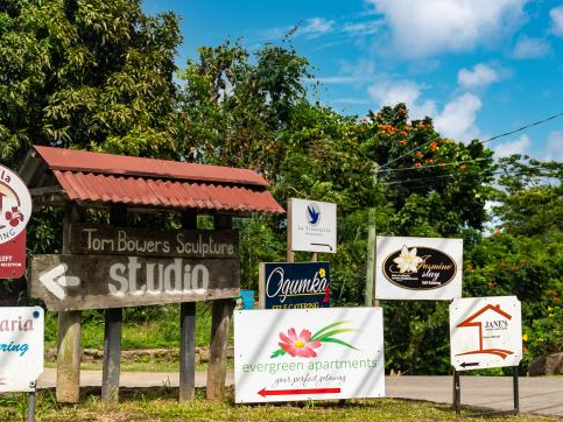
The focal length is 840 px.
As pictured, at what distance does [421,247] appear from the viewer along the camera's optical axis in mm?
9996

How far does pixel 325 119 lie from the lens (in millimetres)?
26064

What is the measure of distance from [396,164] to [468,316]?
68.1 feet

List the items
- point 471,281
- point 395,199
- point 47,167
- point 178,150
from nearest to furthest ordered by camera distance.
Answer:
1. point 47,167
2. point 471,281
3. point 178,150
4. point 395,199

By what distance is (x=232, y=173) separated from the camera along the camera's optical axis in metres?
9.77

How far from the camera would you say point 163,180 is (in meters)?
9.14

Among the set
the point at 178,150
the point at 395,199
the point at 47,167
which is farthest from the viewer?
the point at 395,199

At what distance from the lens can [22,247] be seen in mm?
7697

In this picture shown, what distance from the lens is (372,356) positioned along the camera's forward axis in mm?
9371

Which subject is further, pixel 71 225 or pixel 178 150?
pixel 178 150

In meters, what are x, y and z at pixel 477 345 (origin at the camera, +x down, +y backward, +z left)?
(1.44, -8.81, -2.10)

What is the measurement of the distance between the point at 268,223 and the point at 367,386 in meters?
12.9

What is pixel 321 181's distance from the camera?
74.1 ft

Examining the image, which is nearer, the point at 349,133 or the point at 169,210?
the point at 169,210

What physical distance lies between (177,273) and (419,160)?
2068 centimetres

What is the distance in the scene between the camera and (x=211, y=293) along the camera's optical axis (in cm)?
949

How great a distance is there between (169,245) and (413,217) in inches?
561

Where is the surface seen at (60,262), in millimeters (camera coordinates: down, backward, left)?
(522, -8451, 2200)

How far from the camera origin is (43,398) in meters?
9.11

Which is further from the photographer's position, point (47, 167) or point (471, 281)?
point (471, 281)

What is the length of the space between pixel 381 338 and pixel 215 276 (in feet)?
6.61

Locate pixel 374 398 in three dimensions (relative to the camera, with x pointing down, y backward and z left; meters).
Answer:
(2.21, -9.75, -1.10)

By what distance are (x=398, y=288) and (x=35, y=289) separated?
4133mm
